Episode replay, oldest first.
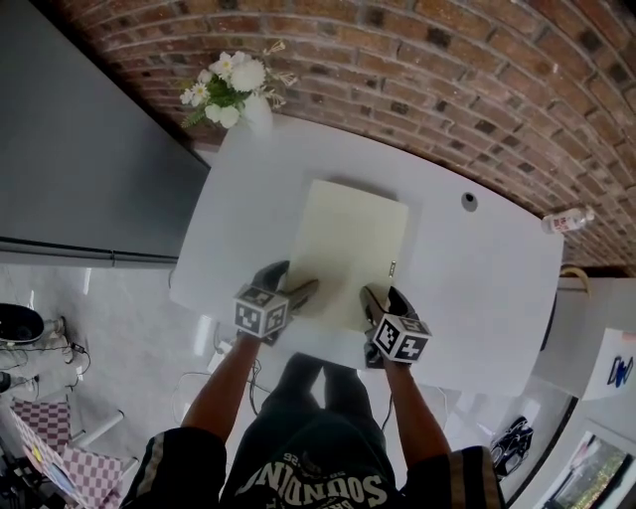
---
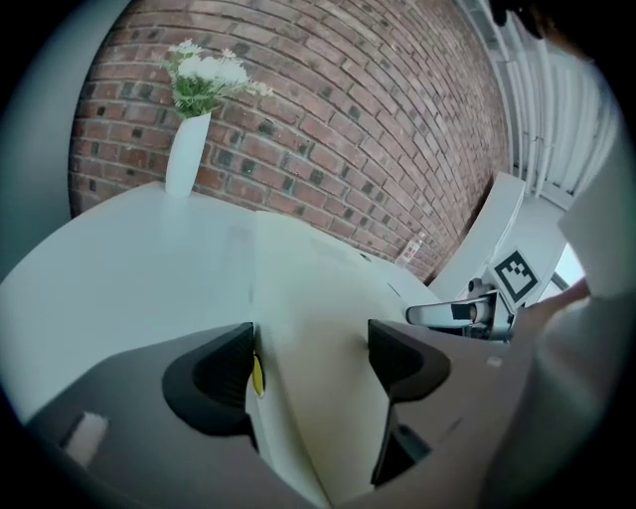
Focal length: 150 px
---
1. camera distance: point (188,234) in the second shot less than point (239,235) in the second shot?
Yes
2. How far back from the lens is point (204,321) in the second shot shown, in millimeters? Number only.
128
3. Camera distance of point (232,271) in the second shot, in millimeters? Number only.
207
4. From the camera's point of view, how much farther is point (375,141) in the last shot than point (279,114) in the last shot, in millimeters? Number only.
113
